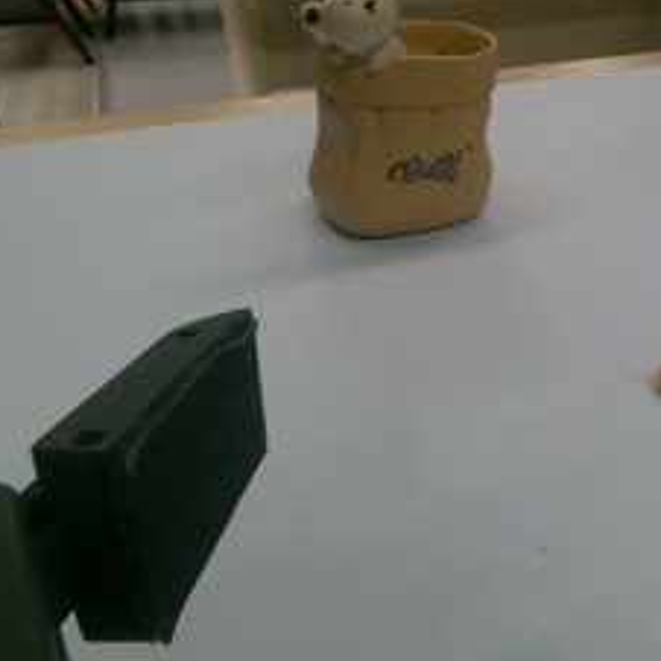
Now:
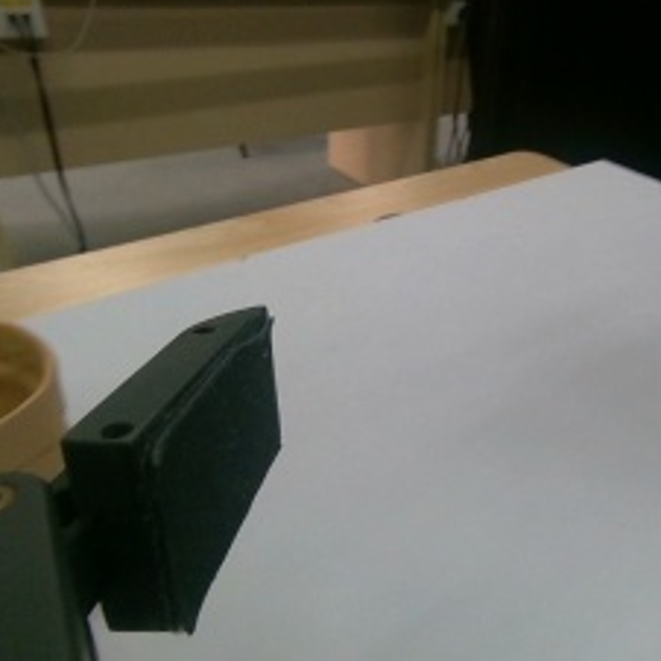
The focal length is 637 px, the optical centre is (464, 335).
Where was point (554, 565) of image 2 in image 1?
out of view
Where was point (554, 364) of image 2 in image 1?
out of view
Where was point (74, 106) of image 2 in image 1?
hidden
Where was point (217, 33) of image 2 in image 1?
out of view
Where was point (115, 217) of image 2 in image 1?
hidden
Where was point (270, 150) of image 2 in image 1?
hidden
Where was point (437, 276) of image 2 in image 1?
out of view
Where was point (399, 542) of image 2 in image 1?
out of view
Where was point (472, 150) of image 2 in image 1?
out of view
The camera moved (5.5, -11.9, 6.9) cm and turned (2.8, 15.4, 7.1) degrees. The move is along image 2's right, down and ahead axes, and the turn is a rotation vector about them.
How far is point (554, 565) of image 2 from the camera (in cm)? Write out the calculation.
Same point in image 1: out of view, so can't triangulate
Depth: about 24.8 cm
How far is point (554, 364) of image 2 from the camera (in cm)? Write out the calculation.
Same point in image 1: out of view, so can't triangulate
Depth: about 35.9 cm
